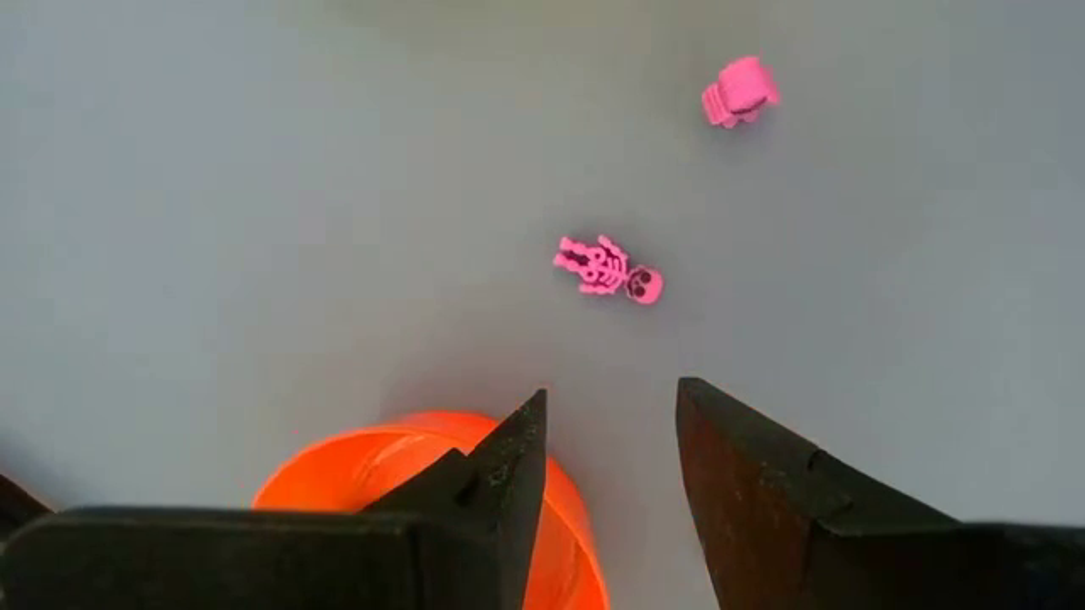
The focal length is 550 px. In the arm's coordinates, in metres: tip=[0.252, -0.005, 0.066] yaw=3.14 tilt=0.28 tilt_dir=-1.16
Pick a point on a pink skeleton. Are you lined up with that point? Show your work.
Pink skeleton: pixel (597, 263)
Going straight down, the gripper lands at: (604, 346)
Offset right in the picture ≈ -0.002 m
Offset up in the picture ≈ 0.028 m
Picture right, in the arm's axes = (cos(yaw), sin(yaw)) = (cos(3.14), sin(3.14)) = (-1.000, 0.002)
Picture up, in the arm's axes = (-sin(yaw), cos(yaw)) = (-0.002, -1.000)
Move = offset right · picture right + offset up · picture up = -0.002 · (-1.000, 0.002) + 0.028 · (-0.002, -1.000) = (0.002, -0.028) m
Goal = tip + move = (0.252, -0.005) + (0.002, -0.028) = (0.254, -0.033) m
Distance to move = √(0.002² + (-0.028)²) = 0.028 m
Lined up (within 0.02 m)? 0.028 ≥ 0.02, so no
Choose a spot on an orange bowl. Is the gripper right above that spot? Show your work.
Orange bowl: pixel (348, 468)
Going straight down, the gripper lands at: (604, 346)
Offset right in the picture ≈ -0.087 m
Offset up in the picture ≈ -0.042 m
Picture right, in the arm's axes = (cos(yaw), sin(yaw)) = (cos(3.14), sin(3.14)) = (-1.000, 0.002)
Picture up, in the arm's axes = (-sin(yaw), cos(yaw)) = (-0.002, -1.000)
Move = offset right · picture right + offset up · picture up = -0.087 · (-1.000, 0.002) + (-0.042) · (-0.002, -1.000) = (0.087, 0.042) m
Goal = tip + move = (0.252, -0.005) + (0.087, 0.042) = (0.339, 0.037) m
Distance to move = √(0.087² + 0.042²) = 0.097 m
Lined up (within 0.02 m)? 0.097 ≥ 0.02, so no
